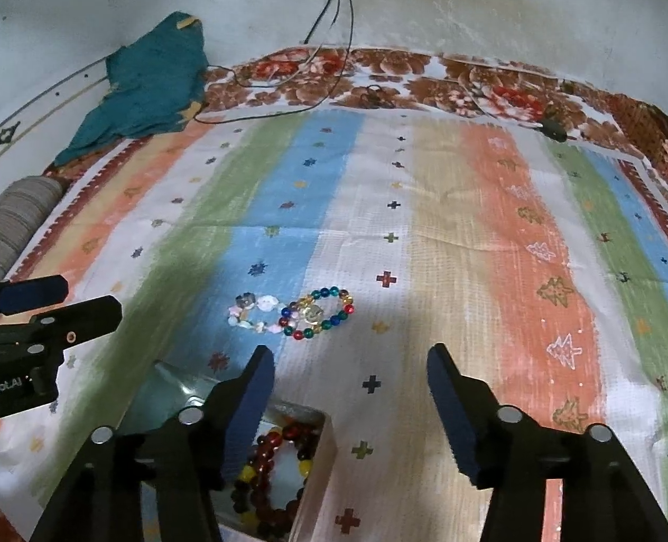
Taking depth into account, the point at <461, 396> and the point at <317, 423> are 138 mm apart.
The point at <282, 371> is more remote from the camera than the point at <317, 423> by 76 mm.
Measured from the camera, the farther of the point at <620, 136> and the point at <159, 466> is the point at <620, 136>.
